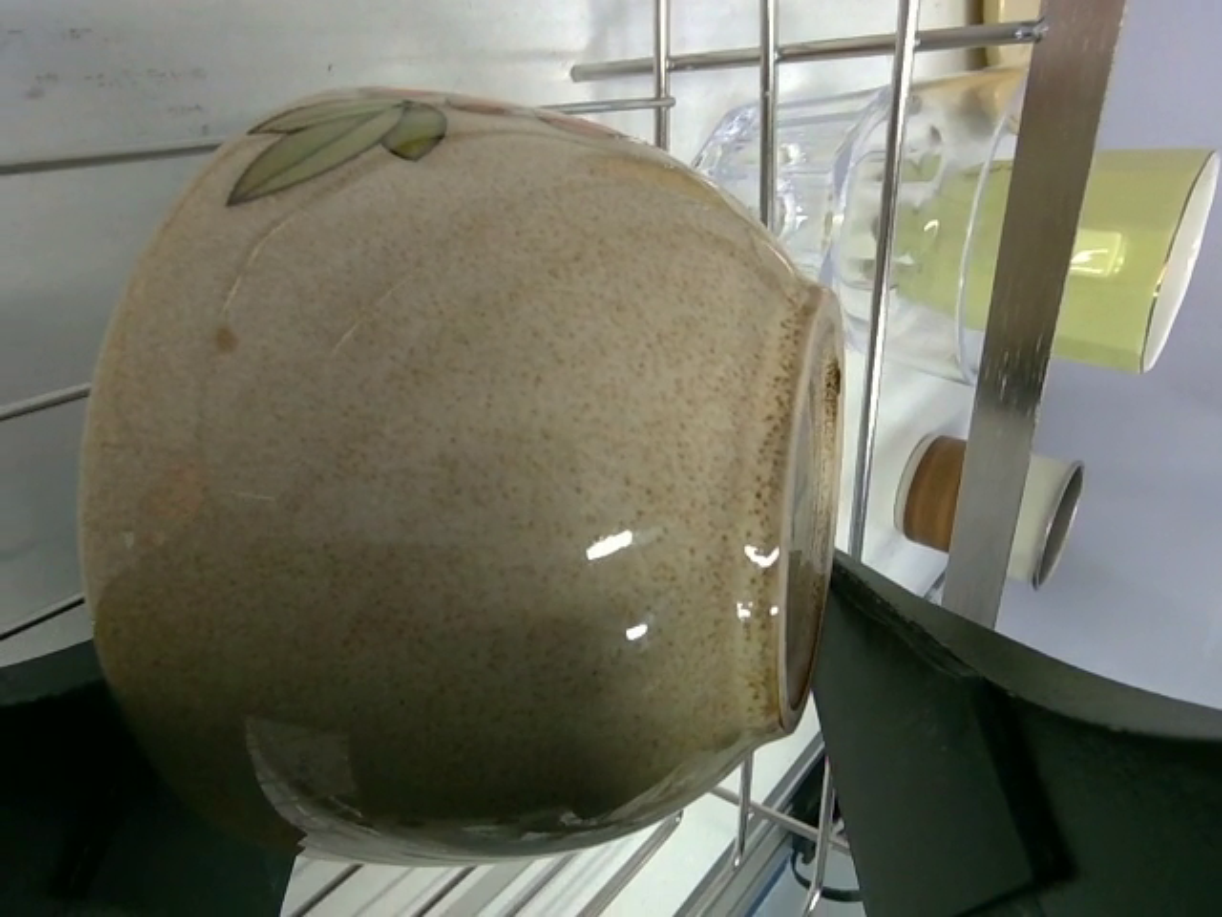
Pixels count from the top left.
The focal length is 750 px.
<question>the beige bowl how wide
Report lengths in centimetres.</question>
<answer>7.8 centimetres.</answer>
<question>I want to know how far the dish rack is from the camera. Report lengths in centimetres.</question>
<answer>13.0 centimetres.</answer>
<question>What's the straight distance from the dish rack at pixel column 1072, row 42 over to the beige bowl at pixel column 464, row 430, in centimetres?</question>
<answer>13.4 centimetres.</answer>
